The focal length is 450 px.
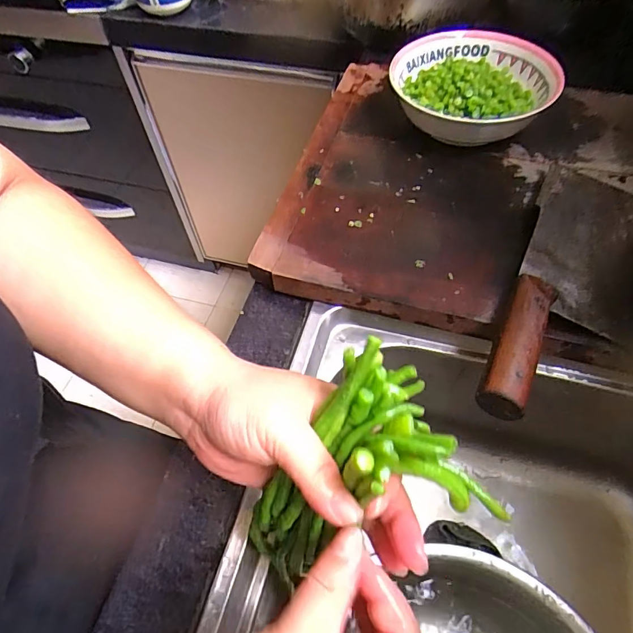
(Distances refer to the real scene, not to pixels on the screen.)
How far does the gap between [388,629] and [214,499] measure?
0.179 meters

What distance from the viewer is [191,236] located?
1.311 m

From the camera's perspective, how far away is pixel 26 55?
96.3 cm

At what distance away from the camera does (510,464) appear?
50.6 cm

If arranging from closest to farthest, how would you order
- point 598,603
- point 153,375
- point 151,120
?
point 153,375, point 598,603, point 151,120

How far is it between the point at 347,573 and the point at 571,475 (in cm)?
40.3

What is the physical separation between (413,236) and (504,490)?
30.4 cm

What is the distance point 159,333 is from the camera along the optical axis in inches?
9.63

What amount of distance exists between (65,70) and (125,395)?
102.0 cm

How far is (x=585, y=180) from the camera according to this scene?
467mm

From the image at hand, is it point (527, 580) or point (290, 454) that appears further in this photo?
point (527, 580)

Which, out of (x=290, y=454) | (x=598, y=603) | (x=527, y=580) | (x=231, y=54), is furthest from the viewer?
(x=231, y=54)

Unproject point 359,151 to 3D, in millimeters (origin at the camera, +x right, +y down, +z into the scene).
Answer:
(50, -192, 518)

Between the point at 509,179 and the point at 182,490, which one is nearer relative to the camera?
the point at 182,490

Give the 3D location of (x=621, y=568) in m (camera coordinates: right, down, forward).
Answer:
(0.314, 0.259, 0.459)

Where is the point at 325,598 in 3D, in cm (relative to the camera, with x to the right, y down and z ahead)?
(0.4, 11.8, 18.7)

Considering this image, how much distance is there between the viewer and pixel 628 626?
0.443 meters

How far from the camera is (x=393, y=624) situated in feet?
0.636

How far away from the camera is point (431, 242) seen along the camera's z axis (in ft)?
1.408

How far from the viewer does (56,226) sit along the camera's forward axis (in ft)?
0.885

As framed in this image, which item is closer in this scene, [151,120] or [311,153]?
[311,153]

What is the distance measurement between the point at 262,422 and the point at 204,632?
185mm

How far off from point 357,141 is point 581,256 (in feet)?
0.905
